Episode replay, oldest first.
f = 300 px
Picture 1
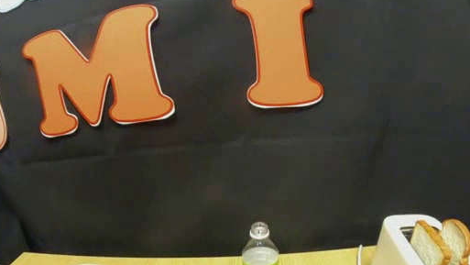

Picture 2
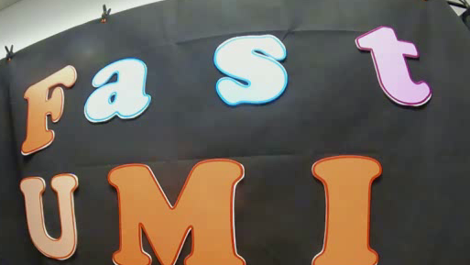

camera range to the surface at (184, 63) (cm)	76.7
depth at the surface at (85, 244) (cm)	66.5
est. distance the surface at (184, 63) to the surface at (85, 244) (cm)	62.2
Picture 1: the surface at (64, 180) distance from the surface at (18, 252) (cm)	42.4
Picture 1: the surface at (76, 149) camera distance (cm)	63.3
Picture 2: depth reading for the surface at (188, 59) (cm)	76.9
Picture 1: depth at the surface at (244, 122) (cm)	60.8
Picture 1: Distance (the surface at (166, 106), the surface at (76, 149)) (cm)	25.6
